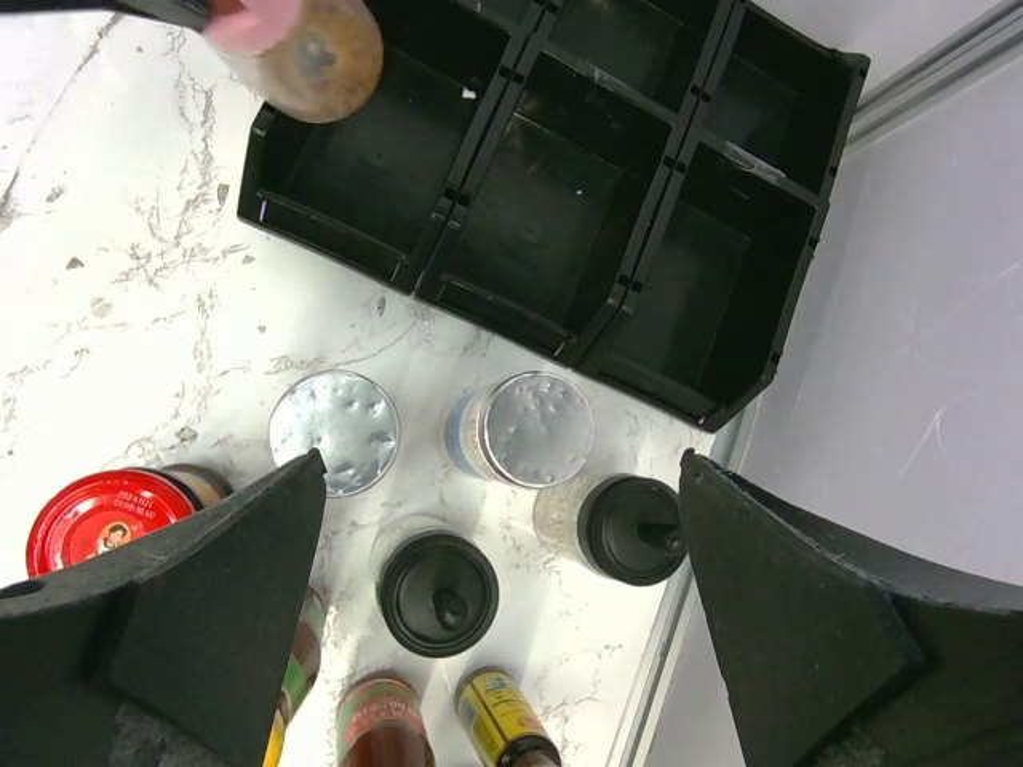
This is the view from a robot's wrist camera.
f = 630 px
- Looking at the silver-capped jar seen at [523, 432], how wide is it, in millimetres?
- Roughly 53 millimetres
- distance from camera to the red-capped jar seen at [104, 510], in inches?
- Roughly 10.3 inches
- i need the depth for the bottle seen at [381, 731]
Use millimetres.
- Roughly 327 millimetres
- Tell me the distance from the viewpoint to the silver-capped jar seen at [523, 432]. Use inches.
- Roughly 11.7 inches
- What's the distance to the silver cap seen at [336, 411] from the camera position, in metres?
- Roughly 0.277 metres
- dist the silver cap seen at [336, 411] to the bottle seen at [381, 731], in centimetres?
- Roughly 17.8 centimetres
